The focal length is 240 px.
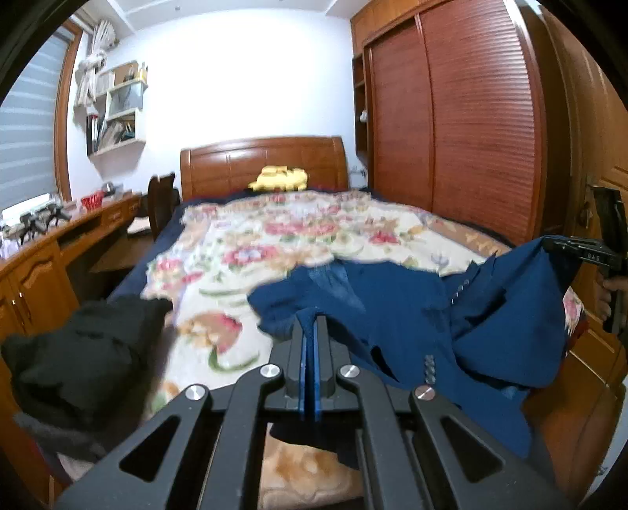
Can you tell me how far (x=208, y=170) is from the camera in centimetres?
179.3

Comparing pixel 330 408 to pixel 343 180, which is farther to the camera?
pixel 343 180

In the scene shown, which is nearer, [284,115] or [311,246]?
[311,246]

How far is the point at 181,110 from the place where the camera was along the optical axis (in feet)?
5.188

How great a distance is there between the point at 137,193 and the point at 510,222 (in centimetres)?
263.8

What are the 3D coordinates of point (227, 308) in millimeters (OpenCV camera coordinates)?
(-209, 118, 558)

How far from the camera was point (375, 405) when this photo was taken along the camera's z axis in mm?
61

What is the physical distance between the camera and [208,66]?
1482mm

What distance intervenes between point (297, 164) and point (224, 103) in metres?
0.890

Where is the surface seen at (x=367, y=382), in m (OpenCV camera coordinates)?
(0.018, 0.041, 0.072)

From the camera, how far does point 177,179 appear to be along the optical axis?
1.774m

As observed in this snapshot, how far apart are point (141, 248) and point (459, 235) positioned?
1.654 m

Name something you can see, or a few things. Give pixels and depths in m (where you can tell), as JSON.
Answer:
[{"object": "yellow plush toy", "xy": [279, 178], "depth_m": 1.795}, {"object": "dark blue suit jacket", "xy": [411, 313]}, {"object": "floral blanket", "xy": [275, 243], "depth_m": 0.968}, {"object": "black garment", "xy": [86, 352]}, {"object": "wooden headboard", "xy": [262, 161], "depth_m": 1.907}]

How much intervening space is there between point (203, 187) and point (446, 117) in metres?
1.828

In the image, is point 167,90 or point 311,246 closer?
point 311,246

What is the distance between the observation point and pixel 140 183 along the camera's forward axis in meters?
1.705

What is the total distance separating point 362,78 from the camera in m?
1.798

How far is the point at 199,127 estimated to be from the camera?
170.2cm
